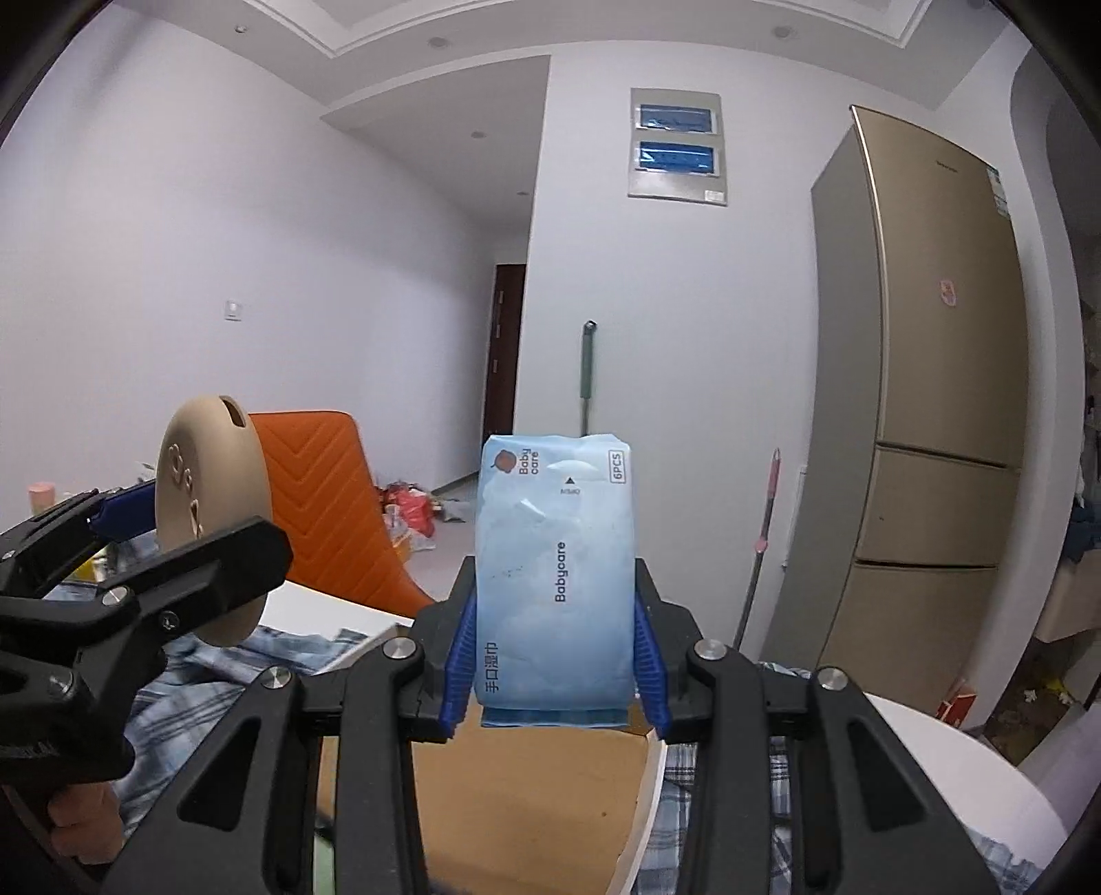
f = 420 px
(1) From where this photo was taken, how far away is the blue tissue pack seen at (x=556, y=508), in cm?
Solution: 10.8 cm.
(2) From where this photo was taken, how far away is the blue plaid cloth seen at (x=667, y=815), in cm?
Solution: 19.9 cm.
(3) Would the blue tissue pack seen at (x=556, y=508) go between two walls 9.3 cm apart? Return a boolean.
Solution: True
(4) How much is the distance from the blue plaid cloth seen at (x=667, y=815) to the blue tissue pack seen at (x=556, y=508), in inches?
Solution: 10.0 in.
